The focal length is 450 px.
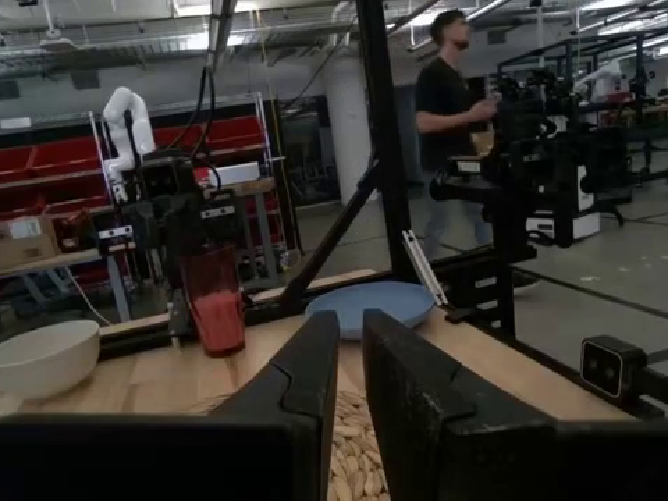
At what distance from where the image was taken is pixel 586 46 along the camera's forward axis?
4.983 meters

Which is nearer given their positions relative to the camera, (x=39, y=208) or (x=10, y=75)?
(x=39, y=208)

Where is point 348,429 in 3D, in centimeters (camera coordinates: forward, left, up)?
(42.8, -1.4, -17.1)

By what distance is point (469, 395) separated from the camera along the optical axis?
65mm

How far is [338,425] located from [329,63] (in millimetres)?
5515

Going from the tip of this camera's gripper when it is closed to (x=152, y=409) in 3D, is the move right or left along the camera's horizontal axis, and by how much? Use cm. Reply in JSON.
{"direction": "left", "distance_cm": 22.4}

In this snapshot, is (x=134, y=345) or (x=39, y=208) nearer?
(x=134, y=345)

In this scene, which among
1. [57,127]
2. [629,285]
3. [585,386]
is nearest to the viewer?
[585,386]

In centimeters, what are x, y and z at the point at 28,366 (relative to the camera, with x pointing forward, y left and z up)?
(55.6, 39.2, -14.9)

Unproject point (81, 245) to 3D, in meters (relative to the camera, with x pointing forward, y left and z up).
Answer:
(2.634, 1.518, 0.029)

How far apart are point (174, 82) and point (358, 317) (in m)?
4.884

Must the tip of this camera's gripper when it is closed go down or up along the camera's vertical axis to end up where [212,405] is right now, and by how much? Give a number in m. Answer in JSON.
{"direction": "down", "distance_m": 0.159}

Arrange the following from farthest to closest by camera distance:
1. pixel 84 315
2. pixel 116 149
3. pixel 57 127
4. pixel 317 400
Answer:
1. pixel 57 127
2. pixel 84 315
3. pixel 116 149
4. pixel 317 400

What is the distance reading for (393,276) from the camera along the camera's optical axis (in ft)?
2.800

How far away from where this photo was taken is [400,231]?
814 mm

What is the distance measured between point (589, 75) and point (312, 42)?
3095 millimetres

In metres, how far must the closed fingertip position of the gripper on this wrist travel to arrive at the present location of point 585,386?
0.442

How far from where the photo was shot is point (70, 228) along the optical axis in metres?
2.626

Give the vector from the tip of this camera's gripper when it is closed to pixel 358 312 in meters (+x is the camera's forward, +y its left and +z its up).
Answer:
(0.622, -0.033, -0.080)

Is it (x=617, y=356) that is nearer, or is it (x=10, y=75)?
(x=617, y=356)

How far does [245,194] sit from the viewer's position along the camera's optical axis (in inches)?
103.47

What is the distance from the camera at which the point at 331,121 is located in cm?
544.5

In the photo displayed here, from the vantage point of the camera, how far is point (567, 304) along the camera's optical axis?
2788 mm

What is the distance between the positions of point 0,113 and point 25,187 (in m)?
1.222

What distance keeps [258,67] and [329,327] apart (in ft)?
18.240

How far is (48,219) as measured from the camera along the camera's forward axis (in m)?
2.421

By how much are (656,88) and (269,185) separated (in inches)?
177.65
